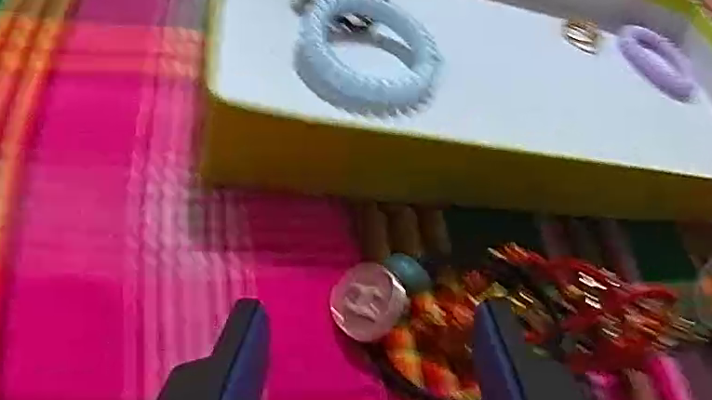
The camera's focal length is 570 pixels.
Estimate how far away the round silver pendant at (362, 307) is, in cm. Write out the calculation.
Real size ~ 2.0 cm
Opposite edges: (342, 332), (391, 274)
Apparent size = sqrt((391 - 342)**2 + (332 - 274)**2) = 76 px
Distance from the camera = focal length * real size / apparent size = 570 * 2.0 / 76 = 15.0 cm
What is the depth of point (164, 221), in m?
0.152
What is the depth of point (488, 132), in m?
0.214
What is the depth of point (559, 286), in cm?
15.6
